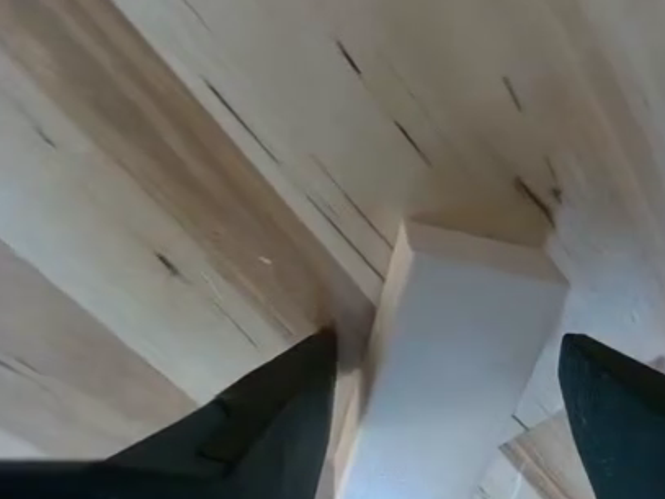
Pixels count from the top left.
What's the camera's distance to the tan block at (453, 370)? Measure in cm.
9.0
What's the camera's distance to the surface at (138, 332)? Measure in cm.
10.5
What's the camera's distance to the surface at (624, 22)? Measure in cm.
7.6
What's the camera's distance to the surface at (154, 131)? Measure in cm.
8.7
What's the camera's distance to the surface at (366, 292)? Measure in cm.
9.9
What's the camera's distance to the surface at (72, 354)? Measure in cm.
10.7
